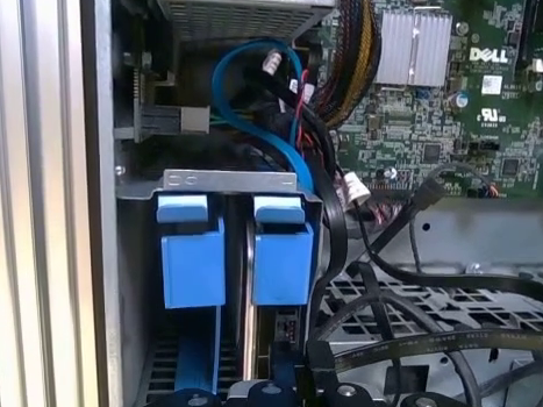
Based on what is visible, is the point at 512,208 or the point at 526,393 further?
the point at 512,208

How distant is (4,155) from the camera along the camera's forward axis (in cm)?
28.2

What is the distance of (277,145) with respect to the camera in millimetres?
201

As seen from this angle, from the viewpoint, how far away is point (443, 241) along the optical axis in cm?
33.2

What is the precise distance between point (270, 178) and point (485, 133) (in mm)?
211

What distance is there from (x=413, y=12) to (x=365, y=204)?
0.392 feet

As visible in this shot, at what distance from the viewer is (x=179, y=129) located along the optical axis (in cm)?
16.1

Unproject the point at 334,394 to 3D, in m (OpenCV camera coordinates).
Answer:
(0.016, 0.048, 0.113)

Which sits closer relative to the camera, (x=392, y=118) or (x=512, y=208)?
(x=392, y=118)

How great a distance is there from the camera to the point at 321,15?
0.145m

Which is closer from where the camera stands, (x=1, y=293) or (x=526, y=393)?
(x=526, y=393)

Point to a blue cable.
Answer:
[218,83]

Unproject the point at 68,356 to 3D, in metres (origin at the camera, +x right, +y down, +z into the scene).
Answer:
(-0.143, 0.107, 0.315)

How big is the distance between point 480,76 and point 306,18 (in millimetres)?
191

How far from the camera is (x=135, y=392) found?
7.82 inches

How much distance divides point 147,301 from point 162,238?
96 mm

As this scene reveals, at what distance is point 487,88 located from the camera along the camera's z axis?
29.7 cm

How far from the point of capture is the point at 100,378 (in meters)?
0.147
